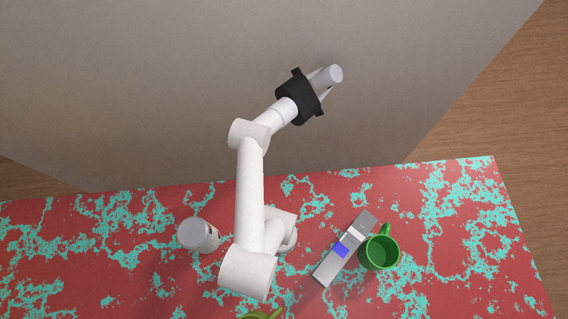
As the crow flies, the box located at [343, 249] to the mug located at [379, 250] is 5.1 inches.
Out of the can located at [198, 235] and the spot at pixel [257, 244], the one further from the camera is the can located at [198, 235].
The distance from the camera to the mug located at [379, 250] is 27.3 inches.
With the spot at pixel [359, 253] set to zero depth, the spot at pixel [377, 118] sits at 12.5 inches.
In camera coordinates, the cylinder located at [328, 77] has a depth of 26.8 inches.
